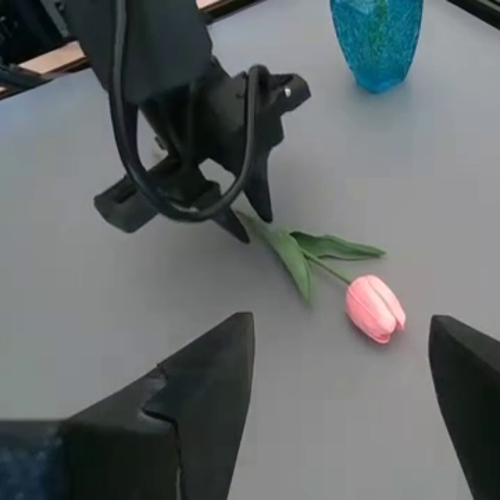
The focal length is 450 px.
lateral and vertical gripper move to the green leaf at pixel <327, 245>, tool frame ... 0.008 metres to the right / 0.065 metres down
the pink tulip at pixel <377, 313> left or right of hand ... right
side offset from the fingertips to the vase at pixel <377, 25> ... 0.056 metres to the right
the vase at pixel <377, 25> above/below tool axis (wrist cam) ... 0.107 metres up
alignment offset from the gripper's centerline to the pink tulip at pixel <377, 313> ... 0.037 metres to the right / 0.084 metres down
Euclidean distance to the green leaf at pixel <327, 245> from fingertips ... 0.255 metres
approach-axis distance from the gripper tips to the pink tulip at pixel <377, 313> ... 0.166 metres
